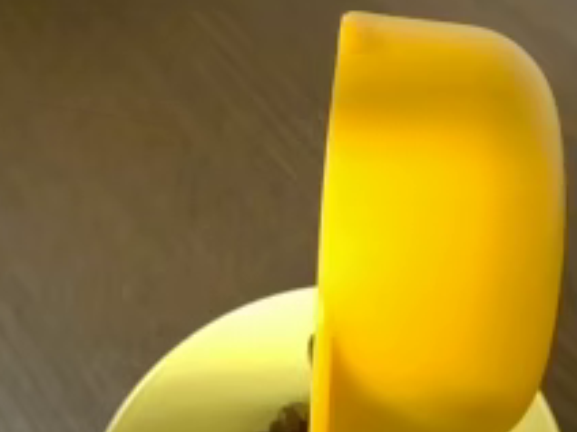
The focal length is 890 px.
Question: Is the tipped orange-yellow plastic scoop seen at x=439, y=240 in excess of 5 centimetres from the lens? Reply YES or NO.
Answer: YES

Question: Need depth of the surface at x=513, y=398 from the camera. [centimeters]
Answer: Close to 10 centimetres.

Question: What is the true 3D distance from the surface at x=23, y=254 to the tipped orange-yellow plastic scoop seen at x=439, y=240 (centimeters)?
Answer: It comes to 34 centimetres.

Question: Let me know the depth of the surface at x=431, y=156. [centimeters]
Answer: About 10 centimetres from the camera.

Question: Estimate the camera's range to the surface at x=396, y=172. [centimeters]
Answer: Maybe 10 centimetres.

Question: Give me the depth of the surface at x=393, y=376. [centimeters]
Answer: Approximately 10 centimetres.

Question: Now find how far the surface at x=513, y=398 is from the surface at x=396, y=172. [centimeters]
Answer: That's roughly 3 centimetres.

